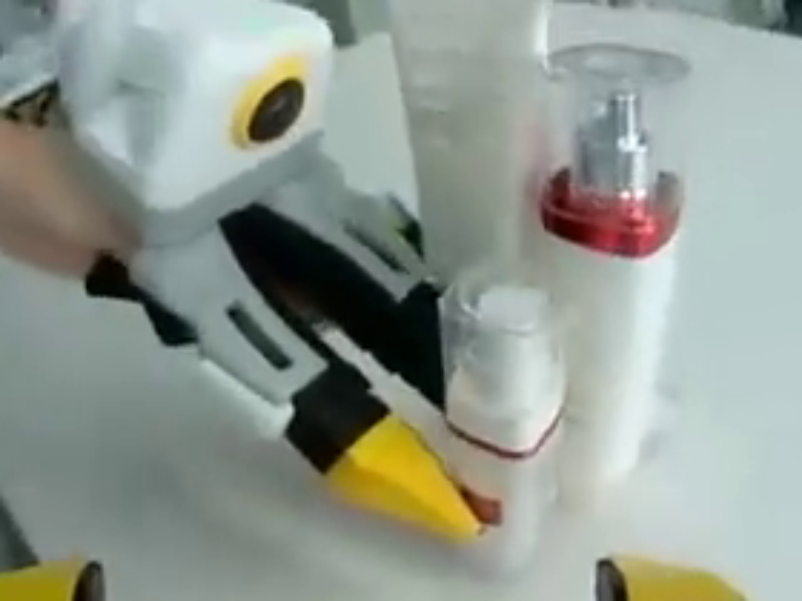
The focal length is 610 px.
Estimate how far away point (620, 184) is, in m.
0.150
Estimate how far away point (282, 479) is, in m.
0.261
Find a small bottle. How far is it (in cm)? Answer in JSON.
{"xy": [505, 367], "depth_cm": 14.4}
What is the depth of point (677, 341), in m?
0.283
